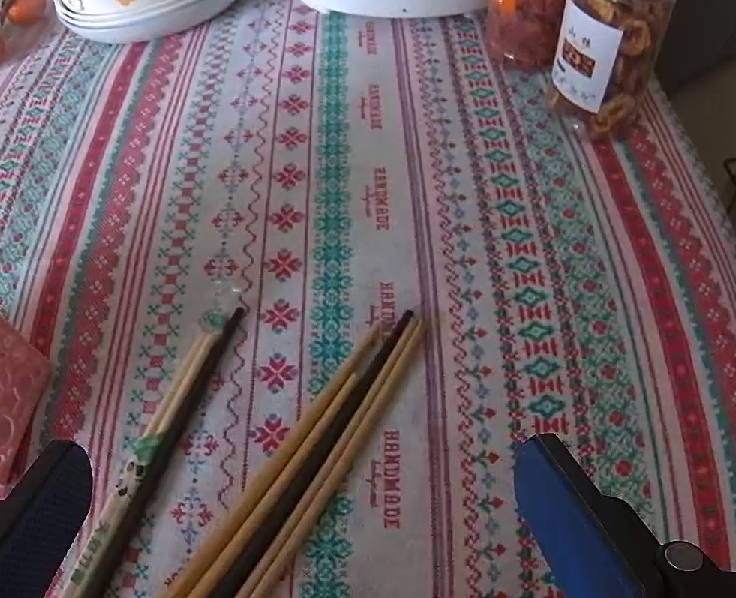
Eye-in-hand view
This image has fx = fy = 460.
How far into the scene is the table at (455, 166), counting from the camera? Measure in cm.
29.6
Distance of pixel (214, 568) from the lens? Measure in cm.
19.1
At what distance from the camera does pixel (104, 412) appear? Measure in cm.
22.8
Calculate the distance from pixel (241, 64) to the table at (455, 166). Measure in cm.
17.0
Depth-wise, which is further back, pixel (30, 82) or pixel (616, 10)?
pixel (30, 82)
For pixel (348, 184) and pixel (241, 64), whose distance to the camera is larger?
pixel (241, 64)
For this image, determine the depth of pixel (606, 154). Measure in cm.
30.4
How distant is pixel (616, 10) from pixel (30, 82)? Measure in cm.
41.8
